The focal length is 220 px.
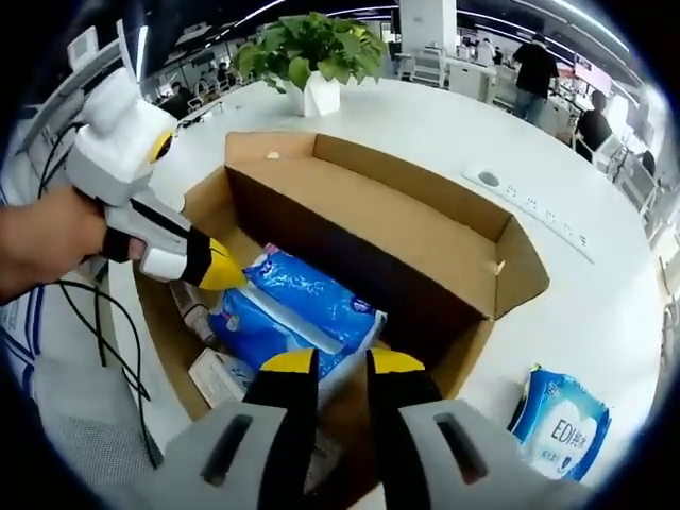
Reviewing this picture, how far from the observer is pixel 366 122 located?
452mm

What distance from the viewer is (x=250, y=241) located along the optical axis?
0.264m

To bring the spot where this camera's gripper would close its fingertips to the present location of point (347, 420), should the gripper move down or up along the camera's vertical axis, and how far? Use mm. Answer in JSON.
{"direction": "down", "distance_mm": 80}

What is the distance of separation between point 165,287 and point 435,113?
2.233 feet

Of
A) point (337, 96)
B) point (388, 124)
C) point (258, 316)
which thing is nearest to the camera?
point (258, 316)

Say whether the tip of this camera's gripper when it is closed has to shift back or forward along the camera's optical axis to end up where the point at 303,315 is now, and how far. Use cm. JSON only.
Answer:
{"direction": "forward", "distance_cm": 2.2}

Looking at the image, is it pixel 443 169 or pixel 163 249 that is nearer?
pixel 163 249

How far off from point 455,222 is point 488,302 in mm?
136

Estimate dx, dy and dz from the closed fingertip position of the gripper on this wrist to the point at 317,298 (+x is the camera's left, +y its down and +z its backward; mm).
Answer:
(28, -22, -27)

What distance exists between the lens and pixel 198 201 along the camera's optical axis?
0.215m

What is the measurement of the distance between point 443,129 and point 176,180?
0.649 m

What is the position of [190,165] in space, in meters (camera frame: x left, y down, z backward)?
(0.394, -0.226, -0.461)

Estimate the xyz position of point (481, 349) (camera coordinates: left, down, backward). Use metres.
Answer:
(-0.071, 0.049, -0.089)

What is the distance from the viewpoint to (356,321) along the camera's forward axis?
14.3cm

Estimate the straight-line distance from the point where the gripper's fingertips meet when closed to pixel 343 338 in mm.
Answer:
13

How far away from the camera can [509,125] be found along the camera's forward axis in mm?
455

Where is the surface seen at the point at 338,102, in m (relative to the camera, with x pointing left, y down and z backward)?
(0.006, -0.412, -0.523)

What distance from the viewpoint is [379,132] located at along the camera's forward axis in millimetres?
414

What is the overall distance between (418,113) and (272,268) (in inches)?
21.59

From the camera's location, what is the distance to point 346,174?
0.272 m

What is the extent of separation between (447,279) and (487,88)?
10.519 feet

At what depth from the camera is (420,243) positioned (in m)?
0.151

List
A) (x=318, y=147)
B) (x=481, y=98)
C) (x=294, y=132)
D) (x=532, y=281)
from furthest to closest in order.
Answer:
1. (x=481, y=98)
2. (x=318, y=147)
3. (x=294, y=132)
4. (x=532, y=281)

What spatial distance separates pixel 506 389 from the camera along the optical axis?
133 millimetres

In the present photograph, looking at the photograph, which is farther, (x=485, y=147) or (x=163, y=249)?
(x=485, y=147)

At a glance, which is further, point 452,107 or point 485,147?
point 452,107

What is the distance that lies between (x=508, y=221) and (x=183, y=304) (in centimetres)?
35.7
